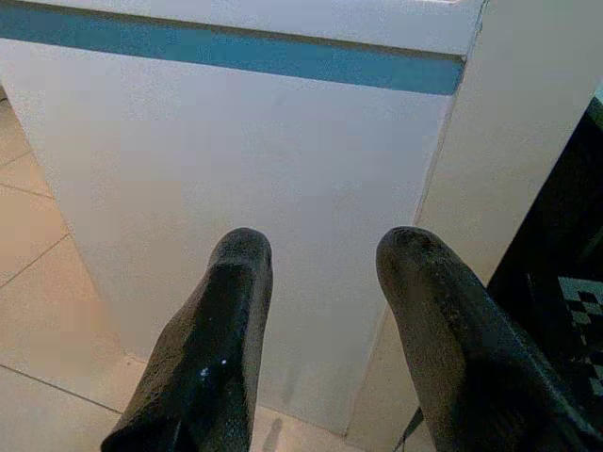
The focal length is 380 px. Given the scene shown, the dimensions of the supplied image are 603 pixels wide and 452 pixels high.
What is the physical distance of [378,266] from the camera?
10.9 cm

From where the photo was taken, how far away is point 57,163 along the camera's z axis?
0.552 m

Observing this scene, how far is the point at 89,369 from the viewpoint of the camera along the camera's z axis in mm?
873

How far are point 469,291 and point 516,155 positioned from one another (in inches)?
12.07

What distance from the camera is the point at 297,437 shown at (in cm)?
79.2

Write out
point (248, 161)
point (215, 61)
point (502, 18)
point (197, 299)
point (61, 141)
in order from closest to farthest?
1. point (197, 299)
2. point (502, 18)
3. point (215, 61)
4. point (248, 161)
5. point (61, 141)

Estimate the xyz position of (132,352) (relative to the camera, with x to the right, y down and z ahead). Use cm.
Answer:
(-39.6, 30.4, 89.2)

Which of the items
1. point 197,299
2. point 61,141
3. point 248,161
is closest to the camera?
point 197,299

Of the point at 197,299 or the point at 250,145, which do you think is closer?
the point at 197,299

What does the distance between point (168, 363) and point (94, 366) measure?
3.233ft

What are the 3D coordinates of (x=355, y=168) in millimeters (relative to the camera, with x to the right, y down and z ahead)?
(55, -56, 394)

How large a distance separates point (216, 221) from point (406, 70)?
30.8cm

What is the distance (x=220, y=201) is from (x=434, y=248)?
425mm

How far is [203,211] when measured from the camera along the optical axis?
0.510m

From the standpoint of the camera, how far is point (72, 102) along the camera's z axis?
1.543 ft

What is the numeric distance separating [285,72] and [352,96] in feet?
0.218

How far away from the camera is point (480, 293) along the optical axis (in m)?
0.071

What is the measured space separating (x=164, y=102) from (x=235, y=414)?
420mm

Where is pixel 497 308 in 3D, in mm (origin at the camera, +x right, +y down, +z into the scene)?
(35, 15, 69)

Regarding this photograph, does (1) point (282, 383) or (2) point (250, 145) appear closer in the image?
(2) point (250, 145)

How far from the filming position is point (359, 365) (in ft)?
2.001

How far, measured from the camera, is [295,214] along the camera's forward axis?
0.459 m
